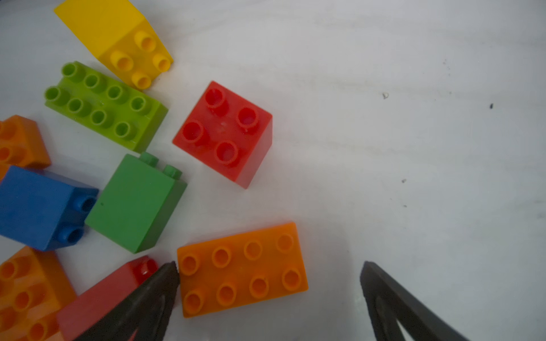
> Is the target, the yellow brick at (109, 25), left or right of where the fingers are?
Left!
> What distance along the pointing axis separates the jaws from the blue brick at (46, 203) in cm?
Roughly 1.6 centimetres ahead of the tips.
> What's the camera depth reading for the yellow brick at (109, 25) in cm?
Somewhere near 9.6 centimetres.
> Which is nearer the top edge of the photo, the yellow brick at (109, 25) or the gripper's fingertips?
The yellow brick at (109, 25) is closer to the top edge than the gripper's fingertips.
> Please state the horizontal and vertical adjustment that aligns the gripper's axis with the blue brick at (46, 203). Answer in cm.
Move 11.3 centimetres to the left and 2.9 centimetres up.
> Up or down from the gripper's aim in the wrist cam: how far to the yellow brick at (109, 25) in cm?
Shift 10.4 centimetres up to line up.
